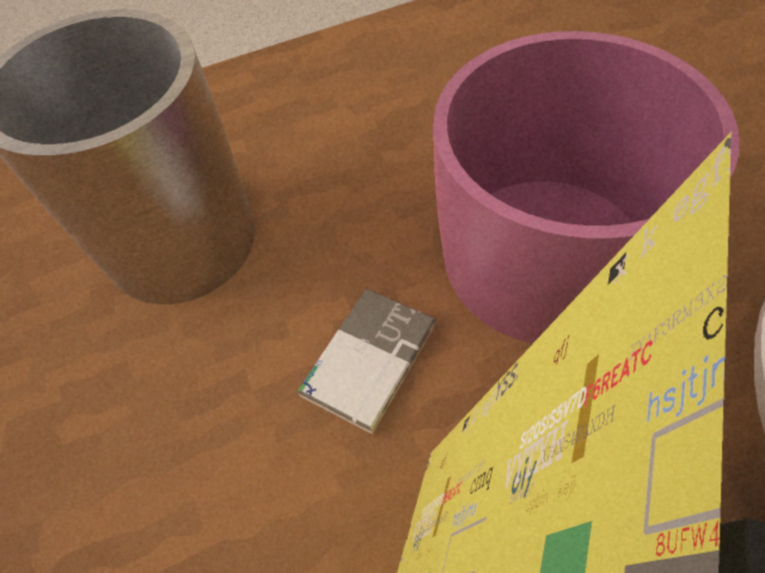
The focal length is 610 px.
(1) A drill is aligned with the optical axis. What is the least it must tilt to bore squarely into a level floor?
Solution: 33 degrees
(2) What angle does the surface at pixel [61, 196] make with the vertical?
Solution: 1 degree
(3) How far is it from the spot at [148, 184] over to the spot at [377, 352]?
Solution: 108 millimeters
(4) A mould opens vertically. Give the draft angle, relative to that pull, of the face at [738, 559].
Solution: 15 degrees
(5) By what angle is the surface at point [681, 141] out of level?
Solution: 88 degrees
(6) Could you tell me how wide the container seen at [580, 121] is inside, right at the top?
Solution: 92 millimeters
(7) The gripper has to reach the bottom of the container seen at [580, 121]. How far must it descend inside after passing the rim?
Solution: 76 millimeters
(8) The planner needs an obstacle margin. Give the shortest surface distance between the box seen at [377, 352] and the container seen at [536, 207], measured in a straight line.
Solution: 15 millimeters
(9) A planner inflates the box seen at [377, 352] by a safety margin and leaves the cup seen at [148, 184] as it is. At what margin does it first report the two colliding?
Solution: 61 millimeters
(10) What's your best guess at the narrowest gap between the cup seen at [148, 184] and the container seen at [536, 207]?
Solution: 84 millimeters
